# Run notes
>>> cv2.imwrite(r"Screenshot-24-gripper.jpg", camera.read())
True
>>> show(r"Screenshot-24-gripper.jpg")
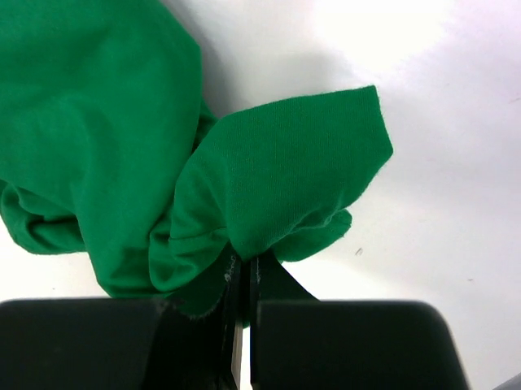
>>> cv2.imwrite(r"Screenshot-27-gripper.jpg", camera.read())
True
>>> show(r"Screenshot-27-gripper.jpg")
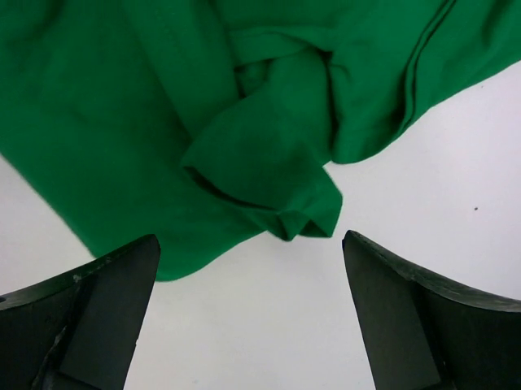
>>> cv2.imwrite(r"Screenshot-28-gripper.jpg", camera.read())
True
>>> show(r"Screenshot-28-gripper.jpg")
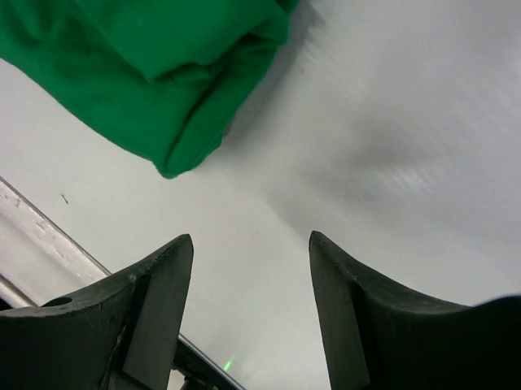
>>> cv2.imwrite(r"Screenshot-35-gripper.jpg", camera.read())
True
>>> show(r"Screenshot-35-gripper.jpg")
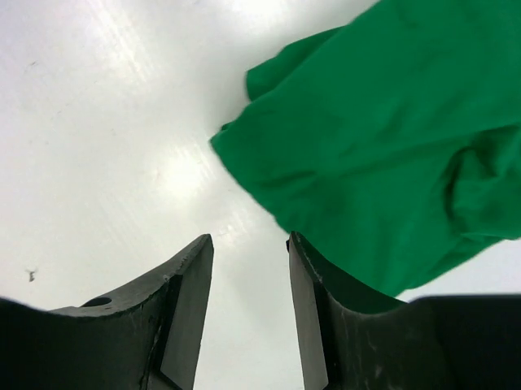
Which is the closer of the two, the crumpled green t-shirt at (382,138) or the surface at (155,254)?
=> crumpled green t-shirt at (382,138)
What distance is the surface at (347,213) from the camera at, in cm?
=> 22.2
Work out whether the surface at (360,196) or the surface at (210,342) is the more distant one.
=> surface at (210,342)
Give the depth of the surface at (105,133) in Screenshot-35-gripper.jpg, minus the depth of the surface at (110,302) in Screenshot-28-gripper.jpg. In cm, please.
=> 16.1
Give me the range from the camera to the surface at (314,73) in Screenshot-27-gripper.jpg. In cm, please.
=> 17.7
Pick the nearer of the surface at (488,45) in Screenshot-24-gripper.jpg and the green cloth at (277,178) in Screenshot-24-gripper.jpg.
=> green cloth at (277,178) in Screenshot-24-gripper.jpg
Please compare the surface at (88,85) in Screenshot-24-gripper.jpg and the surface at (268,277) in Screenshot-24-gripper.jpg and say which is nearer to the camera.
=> surface at (268,277) in Screenshot-24-gripper.jpg
